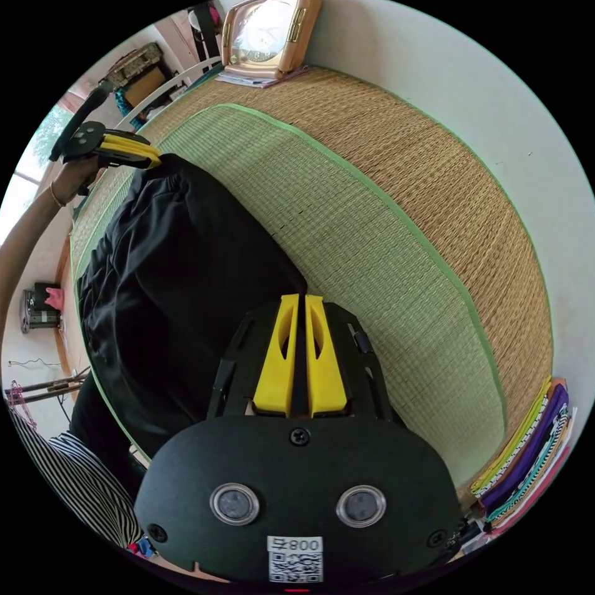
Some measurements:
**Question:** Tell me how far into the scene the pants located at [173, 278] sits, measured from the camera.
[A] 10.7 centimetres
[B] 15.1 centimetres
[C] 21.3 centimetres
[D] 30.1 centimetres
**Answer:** C

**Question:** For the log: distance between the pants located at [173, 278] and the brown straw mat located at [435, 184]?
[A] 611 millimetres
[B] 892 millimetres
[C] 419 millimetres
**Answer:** C

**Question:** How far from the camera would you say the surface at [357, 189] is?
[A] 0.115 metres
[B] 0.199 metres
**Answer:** B

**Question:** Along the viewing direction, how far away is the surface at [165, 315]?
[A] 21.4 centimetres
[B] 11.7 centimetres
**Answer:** A

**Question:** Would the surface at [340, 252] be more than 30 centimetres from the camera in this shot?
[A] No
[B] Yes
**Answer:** A

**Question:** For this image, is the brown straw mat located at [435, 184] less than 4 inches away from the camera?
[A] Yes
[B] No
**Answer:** B

